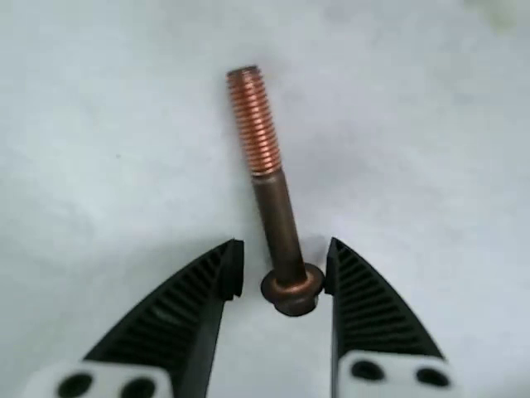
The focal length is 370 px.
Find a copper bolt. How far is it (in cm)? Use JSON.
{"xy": [269, 191], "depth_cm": 11.2}
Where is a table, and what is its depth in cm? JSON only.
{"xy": [100, 124], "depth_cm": 10.7}
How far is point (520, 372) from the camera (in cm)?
16.5
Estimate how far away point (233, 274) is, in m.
0.119
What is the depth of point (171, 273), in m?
0.131
